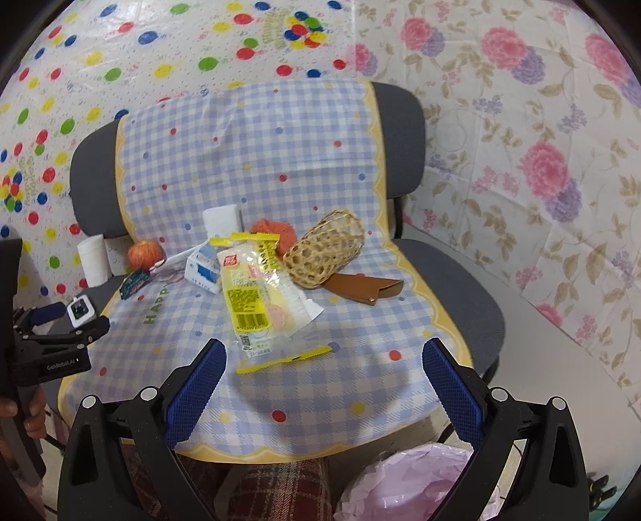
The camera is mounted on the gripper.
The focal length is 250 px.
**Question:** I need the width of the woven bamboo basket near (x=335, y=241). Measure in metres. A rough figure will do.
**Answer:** Roughly 0.07 metres.

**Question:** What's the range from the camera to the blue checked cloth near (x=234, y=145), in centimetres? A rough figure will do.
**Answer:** Roughly 41 centimetres.

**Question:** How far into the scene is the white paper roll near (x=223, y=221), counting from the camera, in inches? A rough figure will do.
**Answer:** Roughly 17 inches.

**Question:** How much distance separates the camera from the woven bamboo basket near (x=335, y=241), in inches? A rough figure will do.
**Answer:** Roughly 14 inches.

